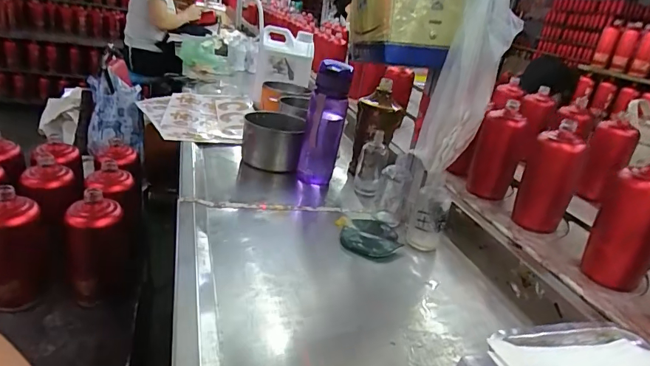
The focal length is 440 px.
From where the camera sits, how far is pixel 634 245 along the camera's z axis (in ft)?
1.93

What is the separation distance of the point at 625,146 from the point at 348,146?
0.60m

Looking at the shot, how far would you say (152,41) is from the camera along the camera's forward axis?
7.280 ft

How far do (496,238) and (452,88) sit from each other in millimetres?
242

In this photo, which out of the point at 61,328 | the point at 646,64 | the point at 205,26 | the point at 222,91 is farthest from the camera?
the point at 205,26

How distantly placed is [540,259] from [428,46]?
352 millimetres

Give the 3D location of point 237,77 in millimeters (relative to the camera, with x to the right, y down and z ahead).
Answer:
(-300, -360, 1490)

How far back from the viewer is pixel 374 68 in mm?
1214

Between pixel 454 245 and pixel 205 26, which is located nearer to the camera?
pixel 454 245

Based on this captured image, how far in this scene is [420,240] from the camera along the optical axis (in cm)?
68.4

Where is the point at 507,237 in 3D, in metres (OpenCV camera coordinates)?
(0.291, 0.087, 0.694)

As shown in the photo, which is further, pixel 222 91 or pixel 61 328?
pixel 222 91

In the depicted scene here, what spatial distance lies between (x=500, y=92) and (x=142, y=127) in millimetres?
967

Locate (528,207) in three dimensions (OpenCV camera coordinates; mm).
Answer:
(348, 42, 744)

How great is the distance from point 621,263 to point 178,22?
2151mm

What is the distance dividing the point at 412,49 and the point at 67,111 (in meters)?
1.52

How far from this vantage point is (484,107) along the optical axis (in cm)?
64.4

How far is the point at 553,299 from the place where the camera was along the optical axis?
57.1cm

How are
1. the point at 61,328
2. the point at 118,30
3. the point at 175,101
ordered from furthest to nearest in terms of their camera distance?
1. the point at 118,30
2. the point at 175,101
3. the point at 61,328

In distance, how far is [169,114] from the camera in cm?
102.0

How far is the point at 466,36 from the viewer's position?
0.57 m

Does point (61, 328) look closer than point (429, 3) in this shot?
No

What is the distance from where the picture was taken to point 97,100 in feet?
3.73
